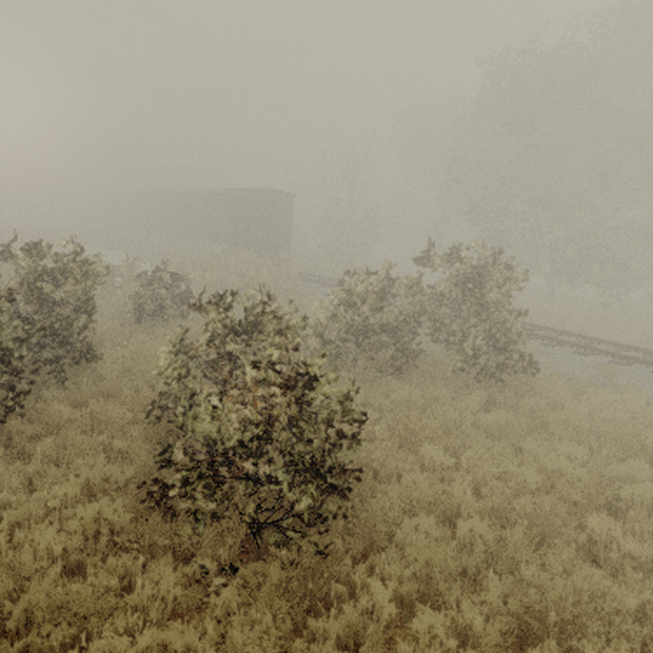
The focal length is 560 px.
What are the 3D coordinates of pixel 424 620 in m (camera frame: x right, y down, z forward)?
(0.84, 2.53, 5.46)

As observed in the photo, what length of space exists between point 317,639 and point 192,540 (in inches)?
68.0

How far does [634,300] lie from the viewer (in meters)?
33.5

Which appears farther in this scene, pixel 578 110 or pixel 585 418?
pixel 578 110

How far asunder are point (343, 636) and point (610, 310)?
25.4 metres

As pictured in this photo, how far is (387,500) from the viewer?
23.7 ft

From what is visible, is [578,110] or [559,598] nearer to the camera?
[559,598]

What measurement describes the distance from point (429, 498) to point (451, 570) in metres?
1.25

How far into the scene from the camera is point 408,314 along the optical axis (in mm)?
13859

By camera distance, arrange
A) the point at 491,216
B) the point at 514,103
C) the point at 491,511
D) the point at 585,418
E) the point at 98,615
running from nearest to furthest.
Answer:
1. the point at 98,615
2. the point at 491,511
3. the point at 585,418
4. the point at 514,103
5. the point at 491,216

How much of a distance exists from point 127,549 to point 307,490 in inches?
85.1

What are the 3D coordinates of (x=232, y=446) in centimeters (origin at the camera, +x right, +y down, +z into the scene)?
(-99, 120, 604)

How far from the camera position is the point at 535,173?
2810 cm

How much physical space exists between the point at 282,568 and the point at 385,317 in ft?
25.8

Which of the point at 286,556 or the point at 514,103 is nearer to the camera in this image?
the point at 286,556

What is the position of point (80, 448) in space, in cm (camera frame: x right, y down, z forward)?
(-354, 169, 823)

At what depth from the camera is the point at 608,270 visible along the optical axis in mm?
24447

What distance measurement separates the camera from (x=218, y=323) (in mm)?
9030

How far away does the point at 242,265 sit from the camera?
2594 cm

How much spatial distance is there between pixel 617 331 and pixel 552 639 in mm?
18894

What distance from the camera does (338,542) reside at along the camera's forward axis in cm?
666

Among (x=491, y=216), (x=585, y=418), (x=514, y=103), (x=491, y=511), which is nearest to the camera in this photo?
(x=491, y=511)

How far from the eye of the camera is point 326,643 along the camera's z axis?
5243mm
